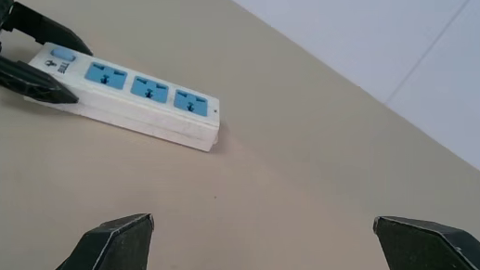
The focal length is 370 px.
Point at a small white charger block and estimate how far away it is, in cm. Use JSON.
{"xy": [121, 96], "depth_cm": 33.7}
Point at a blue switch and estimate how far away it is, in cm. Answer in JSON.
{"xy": [62, 53], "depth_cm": 34.3}
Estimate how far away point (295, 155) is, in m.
0.453
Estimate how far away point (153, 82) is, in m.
0.374
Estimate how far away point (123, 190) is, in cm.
30.6
